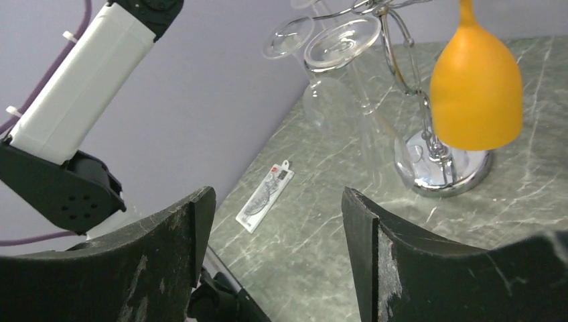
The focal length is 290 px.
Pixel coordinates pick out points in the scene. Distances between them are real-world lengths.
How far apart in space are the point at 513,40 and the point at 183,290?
716 millimetres

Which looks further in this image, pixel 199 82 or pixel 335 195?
pixel 199 82

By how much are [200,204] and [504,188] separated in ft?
1.53

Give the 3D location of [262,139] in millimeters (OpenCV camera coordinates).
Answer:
(-80, -59, 864)

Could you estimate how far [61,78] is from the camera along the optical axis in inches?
11.43

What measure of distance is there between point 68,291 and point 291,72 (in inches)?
34.06

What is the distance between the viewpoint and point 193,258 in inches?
4.58

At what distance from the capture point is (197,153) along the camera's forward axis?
2.472ft

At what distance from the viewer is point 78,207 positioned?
32.8 cm

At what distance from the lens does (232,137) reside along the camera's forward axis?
0.80 metres

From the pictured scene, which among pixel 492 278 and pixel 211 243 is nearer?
pixel 492 278

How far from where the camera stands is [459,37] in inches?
10.03

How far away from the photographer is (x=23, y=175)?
29.3 centimetres

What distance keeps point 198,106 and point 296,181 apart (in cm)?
30.7

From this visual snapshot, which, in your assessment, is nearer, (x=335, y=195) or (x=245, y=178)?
(x=335, y=195)

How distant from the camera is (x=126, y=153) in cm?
65.3

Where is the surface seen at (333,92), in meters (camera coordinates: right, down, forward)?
(0.061, -0.092, 0.398)
